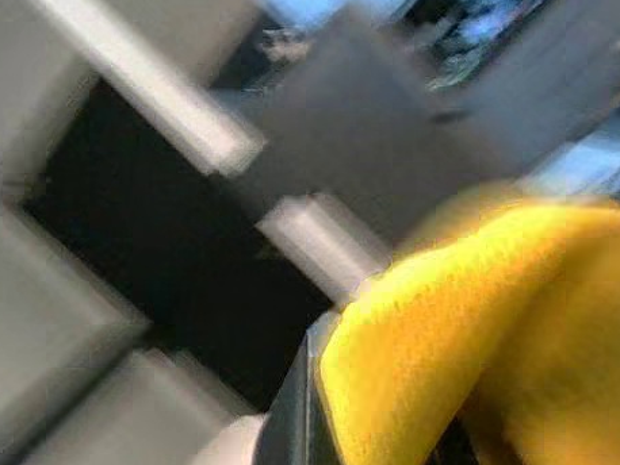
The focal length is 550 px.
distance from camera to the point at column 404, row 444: 6 cm.
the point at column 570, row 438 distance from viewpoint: 7 cm.
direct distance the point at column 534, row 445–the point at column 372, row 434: 2 cm.
